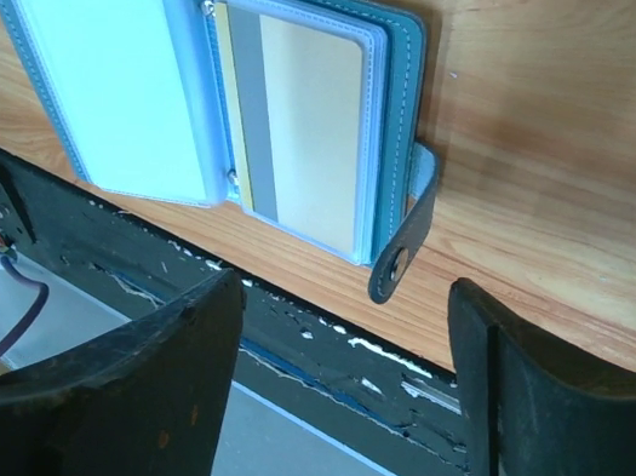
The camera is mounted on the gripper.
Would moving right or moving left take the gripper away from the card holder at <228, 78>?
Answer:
Right
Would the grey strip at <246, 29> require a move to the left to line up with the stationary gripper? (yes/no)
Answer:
No
